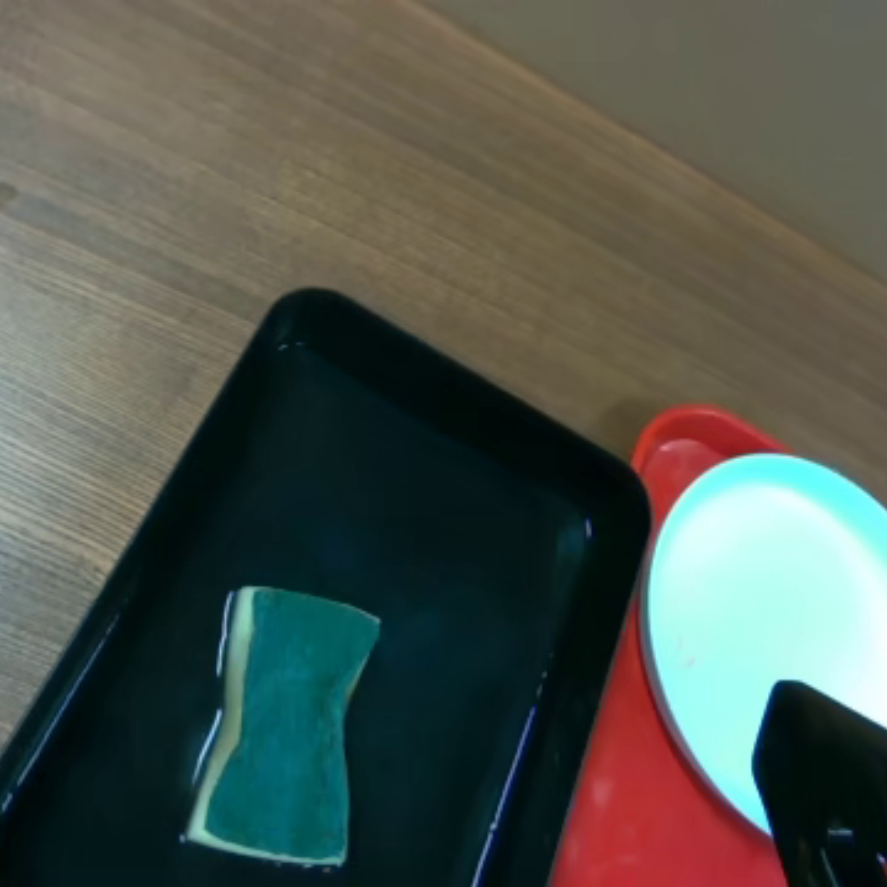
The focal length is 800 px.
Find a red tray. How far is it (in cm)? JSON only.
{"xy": [659, 836], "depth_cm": 33.7}
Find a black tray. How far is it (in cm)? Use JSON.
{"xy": [378, 489], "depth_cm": 35.0}
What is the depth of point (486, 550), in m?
0.356
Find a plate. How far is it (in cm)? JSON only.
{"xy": [794, 595], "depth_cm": 39.8}
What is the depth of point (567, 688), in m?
0.331
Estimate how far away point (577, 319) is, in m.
0.424
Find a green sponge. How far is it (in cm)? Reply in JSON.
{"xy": [269, 814], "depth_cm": 26.9}
